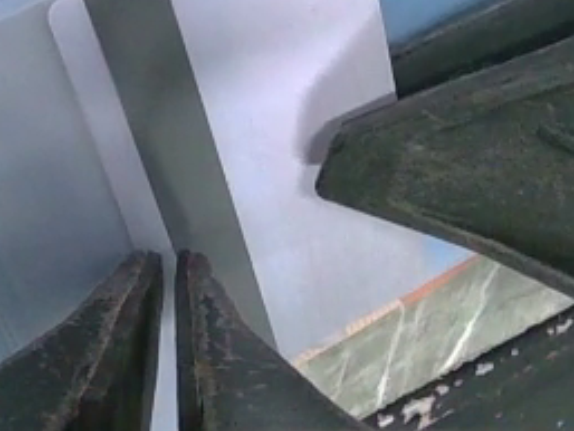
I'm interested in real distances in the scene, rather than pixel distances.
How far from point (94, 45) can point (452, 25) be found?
6.4cm

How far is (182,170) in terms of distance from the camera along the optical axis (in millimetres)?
145

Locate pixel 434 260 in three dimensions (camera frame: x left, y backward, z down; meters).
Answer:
(-0.030, -0.187, 0.009)

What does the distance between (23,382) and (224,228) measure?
0.233 feet

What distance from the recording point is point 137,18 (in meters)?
0.13

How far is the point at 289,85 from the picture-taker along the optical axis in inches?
5.83

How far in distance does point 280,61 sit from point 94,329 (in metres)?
0.06

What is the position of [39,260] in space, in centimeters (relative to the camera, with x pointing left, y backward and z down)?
(4.0, -14.0, 0.7)

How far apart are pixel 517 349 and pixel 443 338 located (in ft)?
0.10

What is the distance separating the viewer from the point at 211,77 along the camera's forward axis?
5.51 inches

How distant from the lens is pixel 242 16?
0.14m

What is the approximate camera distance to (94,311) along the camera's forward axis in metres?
0.11

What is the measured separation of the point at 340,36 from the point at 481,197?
3.5 cm

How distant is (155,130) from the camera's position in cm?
14.0

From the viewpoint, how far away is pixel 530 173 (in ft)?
0.47

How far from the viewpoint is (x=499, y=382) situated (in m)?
0.24

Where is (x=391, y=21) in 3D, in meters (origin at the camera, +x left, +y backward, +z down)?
(-0.019, -0.163, -0.036)

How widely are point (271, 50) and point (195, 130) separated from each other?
0.02 meters
